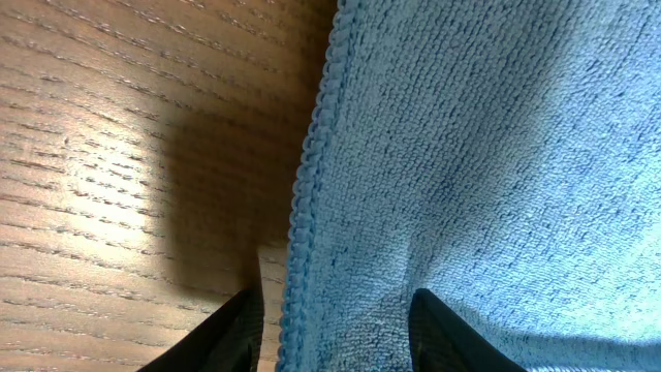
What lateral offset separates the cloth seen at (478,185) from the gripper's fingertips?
41 mm to the right.
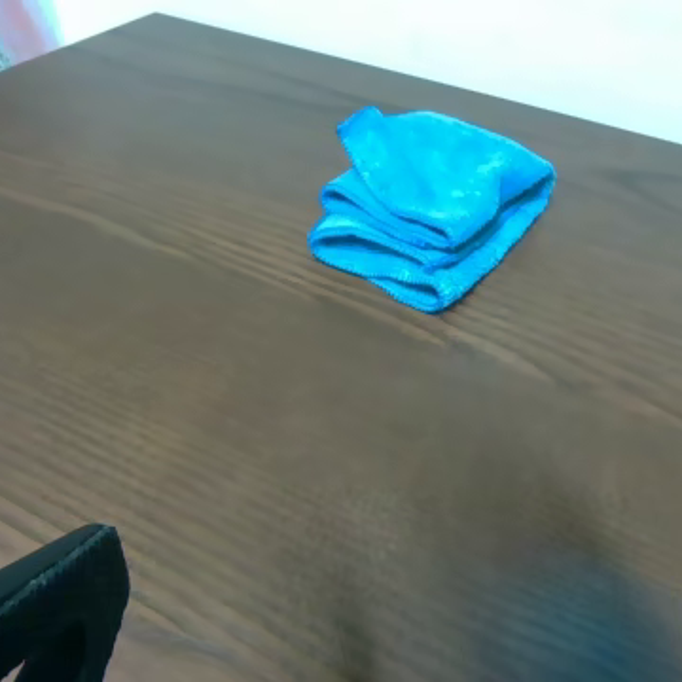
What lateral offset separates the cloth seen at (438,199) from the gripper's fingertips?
21 mm to the right.
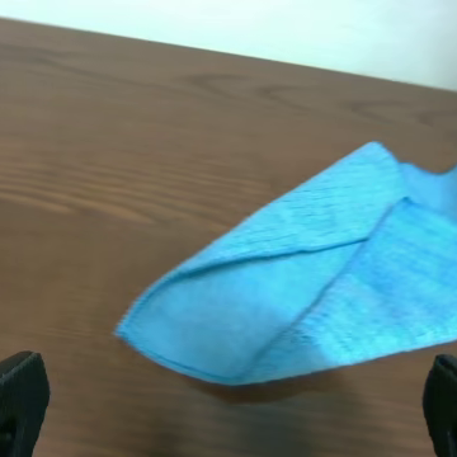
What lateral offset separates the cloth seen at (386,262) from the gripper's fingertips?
115 mm to the right.
